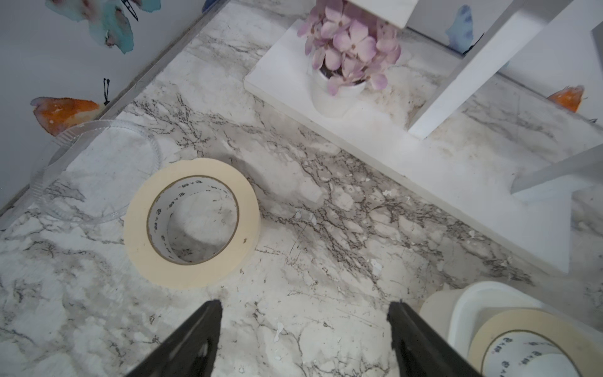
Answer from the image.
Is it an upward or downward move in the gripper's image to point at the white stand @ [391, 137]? Shift up, then it points at the white stand @ [391, 137].
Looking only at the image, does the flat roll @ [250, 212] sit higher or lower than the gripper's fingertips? In the image, the flat roll @ [250, 212] appears higher than the gripper's fingertips.
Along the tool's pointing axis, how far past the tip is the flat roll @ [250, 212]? About 0.113m.
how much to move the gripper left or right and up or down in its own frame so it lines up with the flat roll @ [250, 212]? In the gripper's own frame, pointing the fingers straight at the flat roll @ [250, 212] calls for a shift of 0.053m to the left and 0.022m down.
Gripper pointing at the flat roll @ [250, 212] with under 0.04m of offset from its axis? No.
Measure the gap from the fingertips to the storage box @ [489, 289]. It's 0.186m.
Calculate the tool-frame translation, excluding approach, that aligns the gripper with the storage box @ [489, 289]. Aligning the claw with the storage box @ [489, 289] in gripper coordinates takes 0.161m to the right and 0.065m down.
